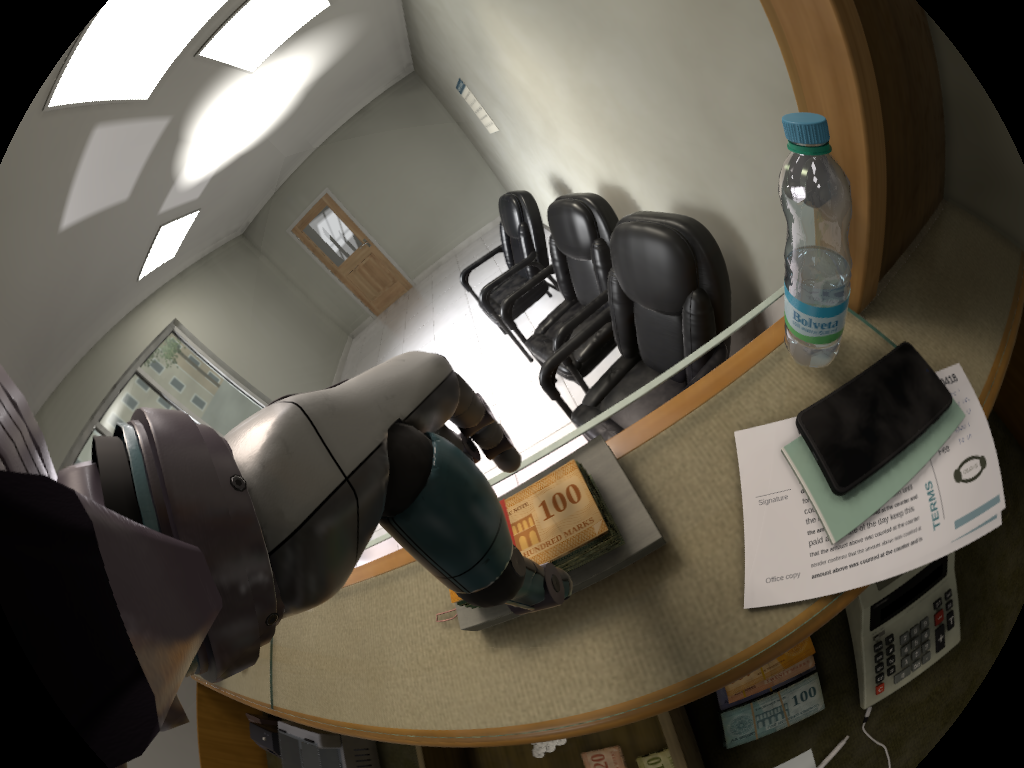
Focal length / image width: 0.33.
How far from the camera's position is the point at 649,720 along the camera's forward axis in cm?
29.6

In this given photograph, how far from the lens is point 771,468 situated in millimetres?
207

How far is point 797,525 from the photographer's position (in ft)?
0.56

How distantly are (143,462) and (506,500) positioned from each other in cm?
25.4

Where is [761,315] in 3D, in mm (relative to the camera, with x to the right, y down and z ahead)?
(752, -206, 803)

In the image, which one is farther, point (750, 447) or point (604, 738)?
point (604, 738)

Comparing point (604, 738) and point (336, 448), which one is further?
point (604, 738)

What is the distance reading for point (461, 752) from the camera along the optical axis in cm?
35.9

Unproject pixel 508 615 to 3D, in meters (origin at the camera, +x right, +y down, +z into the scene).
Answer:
(-0.003, 0.195, 0.237)

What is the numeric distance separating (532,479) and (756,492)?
0.20 metres

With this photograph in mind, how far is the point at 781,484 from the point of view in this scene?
0.20 meters

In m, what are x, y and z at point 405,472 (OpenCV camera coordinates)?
(-0.030, 0.025, 0.088)

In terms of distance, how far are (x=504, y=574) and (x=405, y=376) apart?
0.08 m

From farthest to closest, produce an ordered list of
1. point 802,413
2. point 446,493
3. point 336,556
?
1. point 802,413
2. point 446,493
3. point 336,556

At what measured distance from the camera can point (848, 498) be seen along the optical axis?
0.15m

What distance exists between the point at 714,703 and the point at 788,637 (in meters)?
0.35

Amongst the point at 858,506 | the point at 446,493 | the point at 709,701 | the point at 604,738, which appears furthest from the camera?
the point at 604,738

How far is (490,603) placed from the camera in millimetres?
106

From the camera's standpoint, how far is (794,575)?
0.491 ft

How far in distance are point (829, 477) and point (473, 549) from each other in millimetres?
254

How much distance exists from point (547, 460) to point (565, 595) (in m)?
1.54

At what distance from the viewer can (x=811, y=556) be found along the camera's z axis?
149 millimetres
